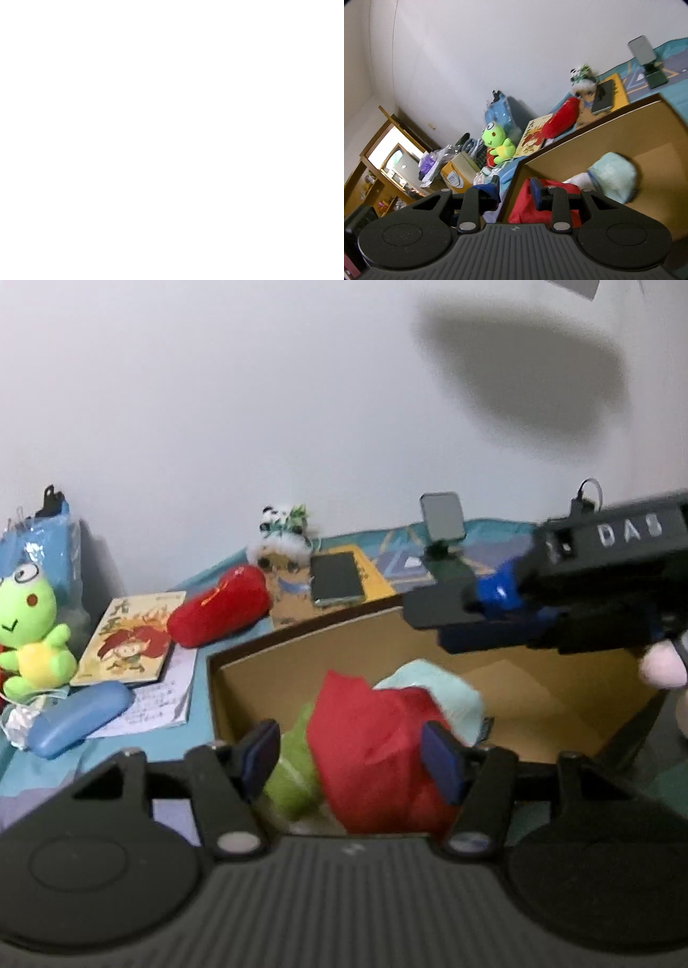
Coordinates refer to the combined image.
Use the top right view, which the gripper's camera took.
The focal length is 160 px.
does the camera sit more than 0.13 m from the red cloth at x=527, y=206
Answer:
yep
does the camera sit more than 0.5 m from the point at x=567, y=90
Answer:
yep
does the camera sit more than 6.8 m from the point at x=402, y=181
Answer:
nope
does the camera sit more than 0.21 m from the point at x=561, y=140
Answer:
yep
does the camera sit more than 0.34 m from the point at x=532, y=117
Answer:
yep
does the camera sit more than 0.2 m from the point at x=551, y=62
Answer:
yep
